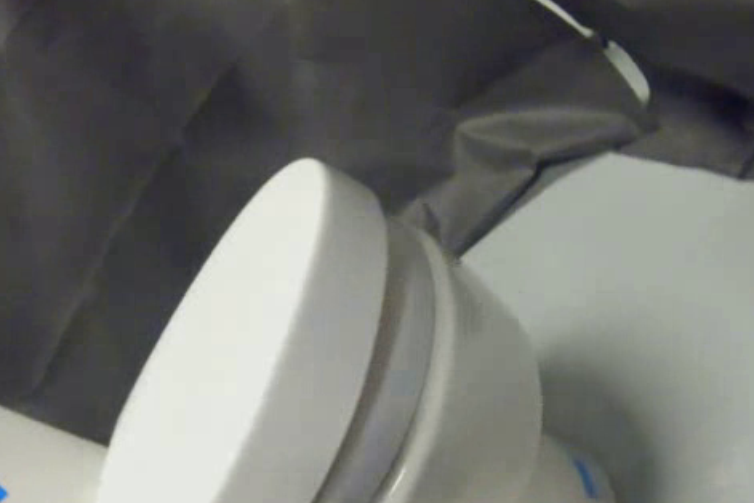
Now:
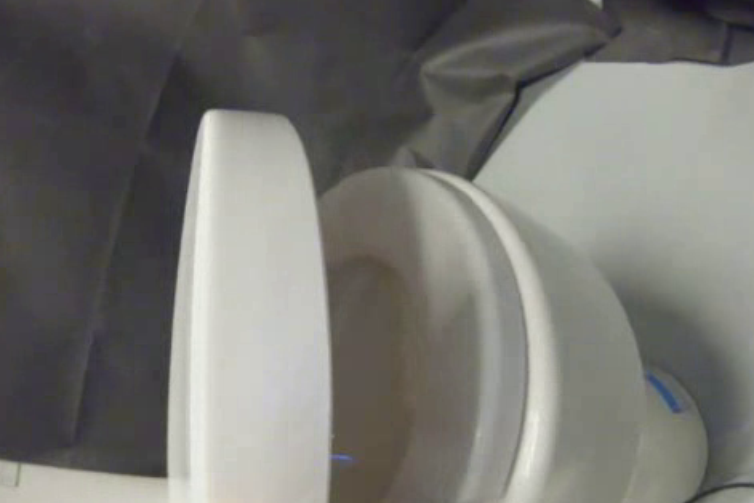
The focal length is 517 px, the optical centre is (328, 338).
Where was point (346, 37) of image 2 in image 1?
[397, 81]
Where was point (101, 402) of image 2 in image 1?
[69, 364]
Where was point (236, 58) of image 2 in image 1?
[286, 78]
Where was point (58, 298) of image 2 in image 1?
[57, 261]
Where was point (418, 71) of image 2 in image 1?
[453, 129]
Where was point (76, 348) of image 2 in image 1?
[58, 311]
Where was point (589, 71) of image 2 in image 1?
[612, 163]
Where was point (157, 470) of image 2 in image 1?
[101, 438]
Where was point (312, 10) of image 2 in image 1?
[374, 49]
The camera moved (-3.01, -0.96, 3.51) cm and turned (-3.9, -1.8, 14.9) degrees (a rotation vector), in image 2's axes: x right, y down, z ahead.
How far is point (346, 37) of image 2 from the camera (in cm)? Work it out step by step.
Match in image 1: (397, 81)
Lens distortion: too large to triangulate
Estimated depth ≈ 74.9 cm
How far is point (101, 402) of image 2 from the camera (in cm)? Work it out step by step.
Match in image 1: (69, 364)
Lens distortion: too large to triangulate
Estimated depth ≈ 103.1 cm
